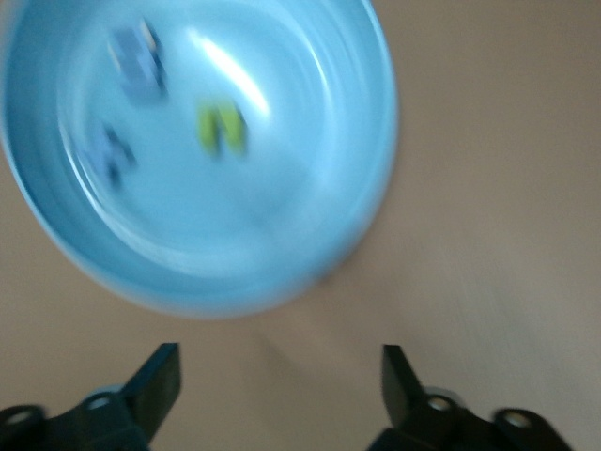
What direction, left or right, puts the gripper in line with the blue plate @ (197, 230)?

Left.

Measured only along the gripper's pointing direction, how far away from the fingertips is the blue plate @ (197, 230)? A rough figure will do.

5 centimetres.

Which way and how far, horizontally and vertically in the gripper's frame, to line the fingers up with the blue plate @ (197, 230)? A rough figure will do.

Left: 5 centimetres, up: 6 centimetres.

